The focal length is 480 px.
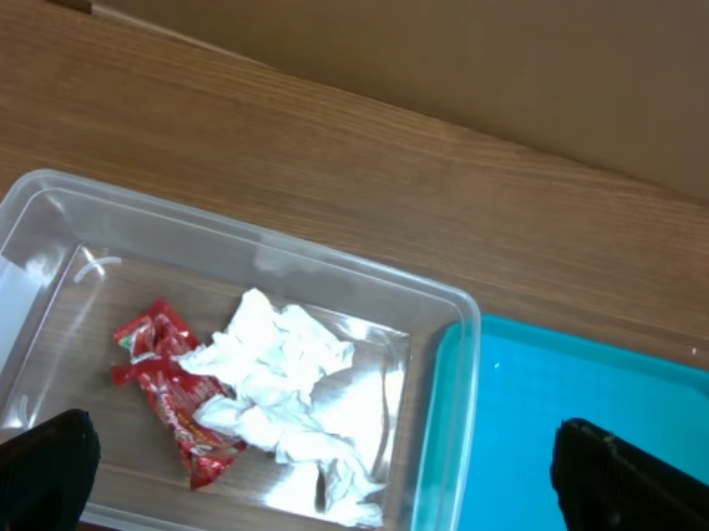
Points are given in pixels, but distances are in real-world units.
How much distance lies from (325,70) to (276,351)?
28.5 centimetres

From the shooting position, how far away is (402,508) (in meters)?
0.369

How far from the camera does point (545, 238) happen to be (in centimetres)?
49.4

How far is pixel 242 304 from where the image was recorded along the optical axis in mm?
372

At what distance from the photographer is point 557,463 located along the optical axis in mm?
97

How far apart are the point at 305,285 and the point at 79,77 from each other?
0.295 m

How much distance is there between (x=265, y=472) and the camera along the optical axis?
1.175 feet

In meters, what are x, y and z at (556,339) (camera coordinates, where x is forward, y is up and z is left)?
(0.443, -0.068, -0.182)

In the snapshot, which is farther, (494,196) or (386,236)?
(494,196)

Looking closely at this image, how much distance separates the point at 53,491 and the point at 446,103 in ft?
1.580

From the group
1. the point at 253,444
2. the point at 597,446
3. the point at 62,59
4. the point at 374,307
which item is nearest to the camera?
the point at 597,446

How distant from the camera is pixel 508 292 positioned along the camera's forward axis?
46.3 centimetres

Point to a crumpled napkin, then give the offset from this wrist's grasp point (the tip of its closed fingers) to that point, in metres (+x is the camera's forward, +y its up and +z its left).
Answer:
[281,375], offset (0.273, -0.051, 0.050)

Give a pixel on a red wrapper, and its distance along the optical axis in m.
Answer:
(172,398), 0.326 m

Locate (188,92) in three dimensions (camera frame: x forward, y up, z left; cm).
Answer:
(45.2, 16.7, 16.0)

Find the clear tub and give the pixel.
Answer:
(222, 242)

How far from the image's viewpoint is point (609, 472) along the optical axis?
80 millimetres

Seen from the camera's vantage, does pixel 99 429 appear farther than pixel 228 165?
No

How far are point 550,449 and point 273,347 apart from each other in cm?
25.3

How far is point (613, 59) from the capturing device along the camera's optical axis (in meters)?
0.404
